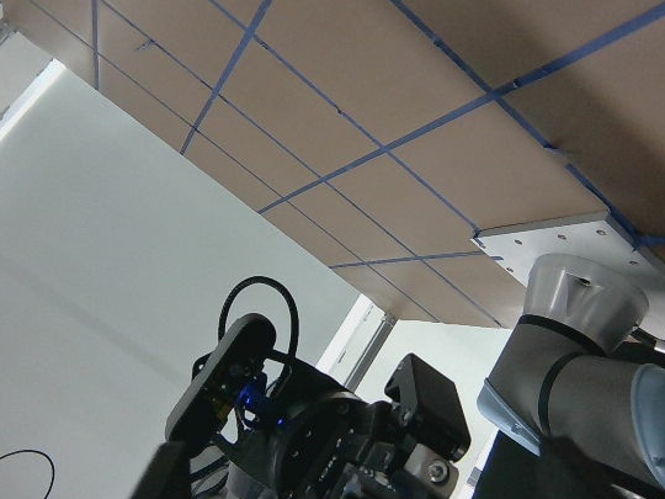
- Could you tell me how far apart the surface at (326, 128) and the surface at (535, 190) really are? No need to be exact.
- 32 cm
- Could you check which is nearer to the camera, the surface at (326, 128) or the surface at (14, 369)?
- the surface at (326, 128)
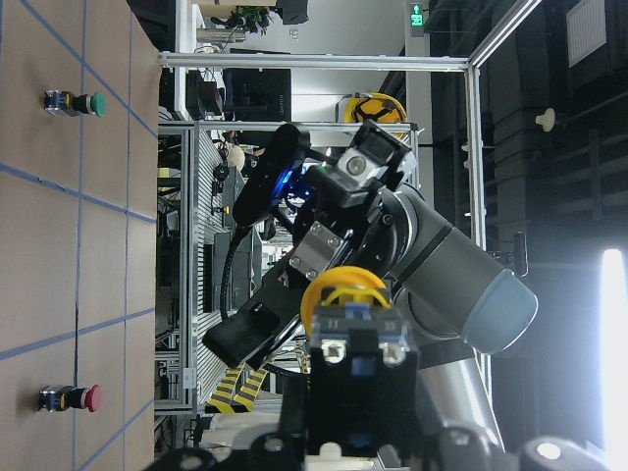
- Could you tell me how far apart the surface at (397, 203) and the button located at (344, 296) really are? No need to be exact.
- 13 cm
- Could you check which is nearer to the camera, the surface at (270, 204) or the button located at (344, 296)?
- the button located at (344, 296)
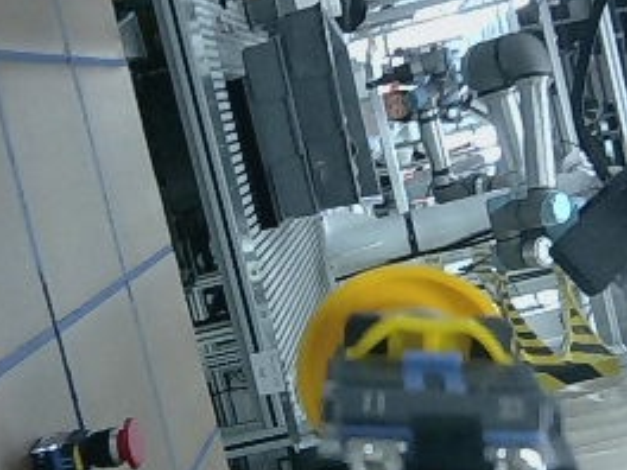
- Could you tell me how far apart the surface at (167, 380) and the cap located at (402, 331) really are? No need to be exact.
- 111 cm
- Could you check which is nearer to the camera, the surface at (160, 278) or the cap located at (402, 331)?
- the cap located at (402, 331)
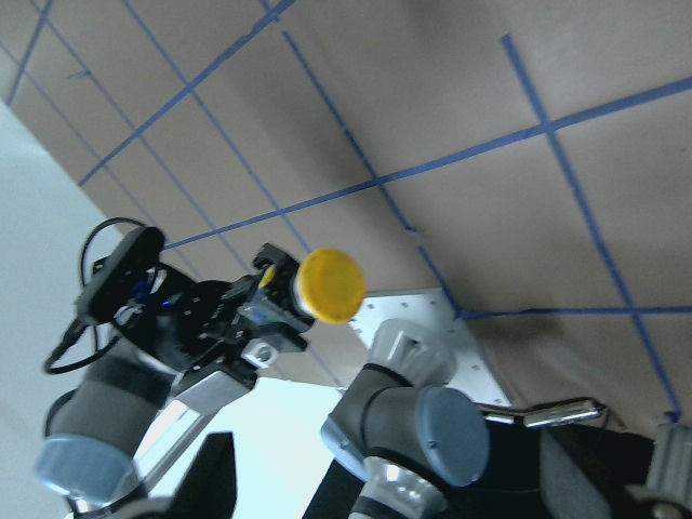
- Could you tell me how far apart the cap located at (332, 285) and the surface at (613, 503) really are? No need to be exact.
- 25 cm
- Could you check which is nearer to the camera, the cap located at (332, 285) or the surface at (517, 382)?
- the cap located at (332, 285)
